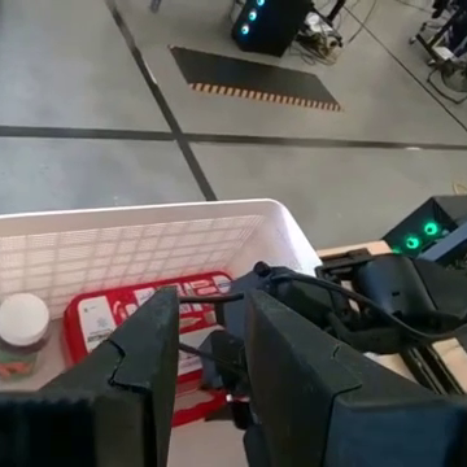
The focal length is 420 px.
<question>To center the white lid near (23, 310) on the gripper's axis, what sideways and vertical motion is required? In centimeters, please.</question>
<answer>16.9 cm left, then 16.2 cm down</answer>
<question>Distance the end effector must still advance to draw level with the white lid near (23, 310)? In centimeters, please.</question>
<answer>28.1 cm</answer>
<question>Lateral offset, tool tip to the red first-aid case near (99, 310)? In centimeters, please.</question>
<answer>10.4 cm left</answer>
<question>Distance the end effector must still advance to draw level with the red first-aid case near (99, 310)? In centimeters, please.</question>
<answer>34.1 cm</answer>
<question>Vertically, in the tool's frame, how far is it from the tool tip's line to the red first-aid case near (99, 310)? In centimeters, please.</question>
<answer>19.6 cm down</answer>
